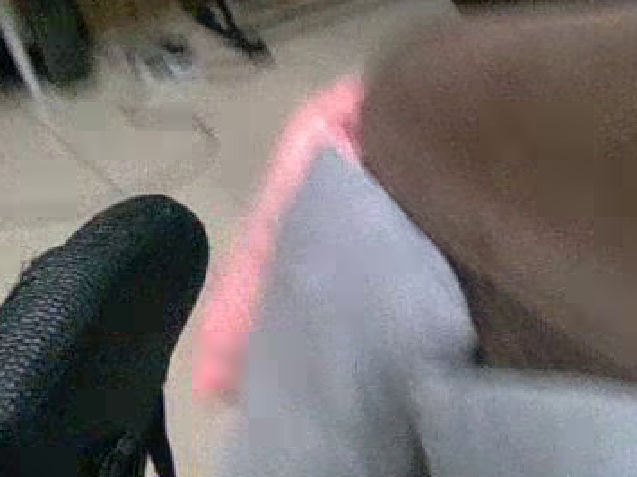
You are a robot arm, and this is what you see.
### Pick the nearer of the point at (566, 413) and the point at (553, 67). Tell me briefly.
The point at (566, 413), it seems.

### Pick the nearer of the point at (573, 95) and the point at (567, 294). Tell me briefly.
The point at (567, 294), it seems.

### Pick the nearer of the point at (309, 121) and the point at (336, 377). Tell me briefly.
The point at (336, 377), it seems.

### Tell me the distance from the viewpoint to the point at (555, 173). Tell me briefly.
0.475 metres, roughly.

### Distance, the point at (336, 377) to the point at (567, 294)? Tell me briefly.
About 0.152 metres.

